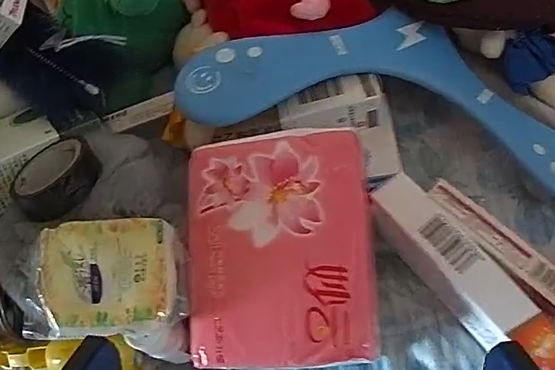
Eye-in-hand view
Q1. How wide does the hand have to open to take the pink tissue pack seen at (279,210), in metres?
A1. 0.089 m

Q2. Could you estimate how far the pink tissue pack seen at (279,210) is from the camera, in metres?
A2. 0.236 m

